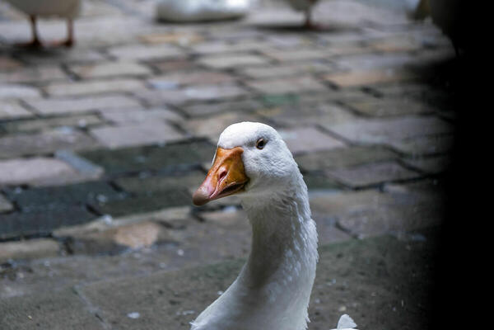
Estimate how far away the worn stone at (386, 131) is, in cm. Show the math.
Edges: (334, 133), (446, 127)
Actual size ≈ 24.5 cm
Size in pixels = sqrt((446 - 334)^2 + (133 - 127)^2) = 112 px
Focal length ≈ 1140 px
Depth = focal length * actual size / size in pixels = 1140 * 24.5 / 112 = 249.4 cm
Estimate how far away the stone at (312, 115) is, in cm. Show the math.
Edges: (264, 116), (349, 111)
Actual size ≈ 19.6 cm
Size in pixels = sqrt((349 - 264)^2 + (116 - 111)^2) = 85 px
Depth = focal length * actual size / size in pixels = 1140 * 19.6 / 85 = 262.9 cm
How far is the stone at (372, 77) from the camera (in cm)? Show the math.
Edges: (326, 81), (408, 73)
Actual size ≈ 21.6 cm
Size in pixels = sqrt((408 - 326)^2 + (81 - 73)^2) = 82 px
Depth = focal length * actual size / size in pixels = 1140 * 21.6 / 82 = 300.3 cm
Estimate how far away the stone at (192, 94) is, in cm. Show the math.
Edges: (142, 98), (245, 91)
Actual size ≈ 25.3 cm
Size in pixels = sqrt((245 - 142)^2 + (98 - 91)^2) = 103 px
Depth = focal length * actual size / size in pixels = 1140 * 25.3 / 103 = 280.0 cm
